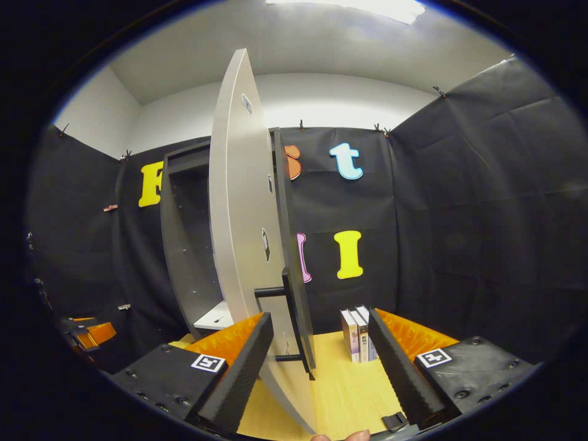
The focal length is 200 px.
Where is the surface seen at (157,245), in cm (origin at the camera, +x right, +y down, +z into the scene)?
(-76.9, 14.8, 89.3)

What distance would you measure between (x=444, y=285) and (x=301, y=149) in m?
1.033

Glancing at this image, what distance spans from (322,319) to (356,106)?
64.08 inches

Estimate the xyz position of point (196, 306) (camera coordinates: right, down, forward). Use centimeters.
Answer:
(-33.3, 31.8, 53.9)

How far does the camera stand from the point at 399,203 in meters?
0.943

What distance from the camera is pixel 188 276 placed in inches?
21.60

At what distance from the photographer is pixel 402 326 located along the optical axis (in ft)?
0.298

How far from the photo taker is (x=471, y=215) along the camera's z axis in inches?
19.55

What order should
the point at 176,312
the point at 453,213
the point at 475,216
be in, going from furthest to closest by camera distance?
the point at 176,312 > the point at 453,213 > the point at 475,216

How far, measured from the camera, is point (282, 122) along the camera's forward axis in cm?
110.4

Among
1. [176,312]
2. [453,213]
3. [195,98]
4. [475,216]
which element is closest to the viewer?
[475,216]

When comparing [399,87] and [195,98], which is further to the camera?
[399,87]

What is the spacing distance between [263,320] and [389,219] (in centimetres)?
99.4

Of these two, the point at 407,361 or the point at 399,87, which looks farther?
the point at 399,87

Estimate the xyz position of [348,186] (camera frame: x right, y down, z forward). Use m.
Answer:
(0.281, -0.204, 0.980)

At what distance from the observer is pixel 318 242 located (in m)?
0.955

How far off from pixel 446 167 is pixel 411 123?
37.6 cm

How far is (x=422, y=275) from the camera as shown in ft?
2.449

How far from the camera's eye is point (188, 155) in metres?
0.479

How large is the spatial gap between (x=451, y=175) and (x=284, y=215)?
692 mm

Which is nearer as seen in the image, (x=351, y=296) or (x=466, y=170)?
(x=466, y=170)

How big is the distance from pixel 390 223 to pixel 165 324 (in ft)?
4.804

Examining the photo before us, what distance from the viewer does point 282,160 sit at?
48.2cm
